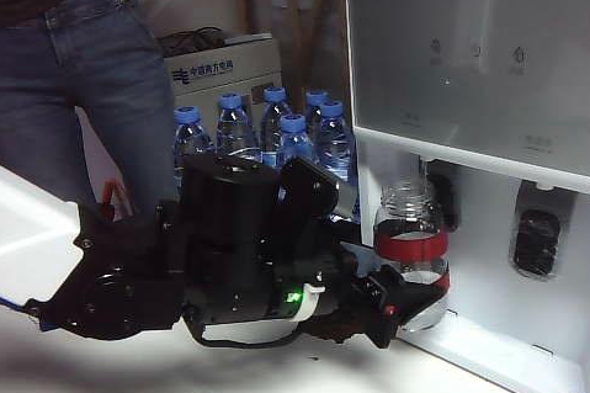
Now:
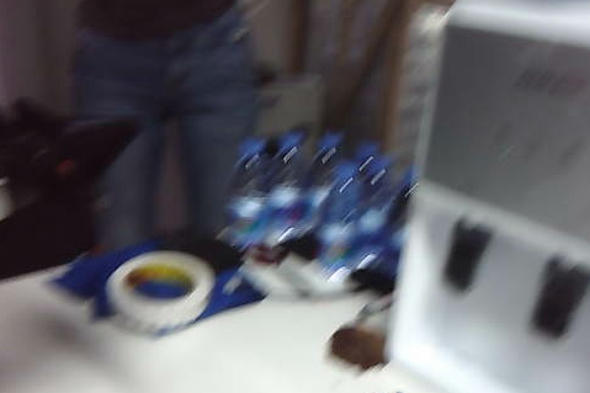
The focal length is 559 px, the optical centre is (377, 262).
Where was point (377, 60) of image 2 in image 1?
[329, 1]
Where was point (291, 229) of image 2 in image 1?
hidden
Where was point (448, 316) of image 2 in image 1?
hidden
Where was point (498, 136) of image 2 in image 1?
[433, 50]
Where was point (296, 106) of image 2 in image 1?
[252, 66]
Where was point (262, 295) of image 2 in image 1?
hidden
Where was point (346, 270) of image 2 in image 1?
hidden
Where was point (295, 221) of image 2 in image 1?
hidden
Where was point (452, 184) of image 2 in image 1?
[394, 119]
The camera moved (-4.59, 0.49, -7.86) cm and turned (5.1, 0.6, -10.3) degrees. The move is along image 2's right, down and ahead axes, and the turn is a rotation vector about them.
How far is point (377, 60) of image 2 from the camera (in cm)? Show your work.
Match in image 1: (329, 1)
Lens distortion: small
Without the rotation = (329, 1) rotated by (-5.1, -0.6, 10.3) degrees = (366, 54)
Disparity in x = 366 − 377 = -11 px
Pixels from centre = 366 − 377 = -11 px
Depth = (focal length × move right − pixels from centre × move ahead) ÷ disparity = (559 × (-4.59) − (-11) × (-7.86)) ÷ (-11) = (-2565.81 − 86.46) ÷ (-11) = -2652.27 ÷ (-11) = 241.1 cm
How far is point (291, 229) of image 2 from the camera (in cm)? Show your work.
Match in image 1: hidden, so can't triangulate
Depth by eye ≈ 97.0 cm
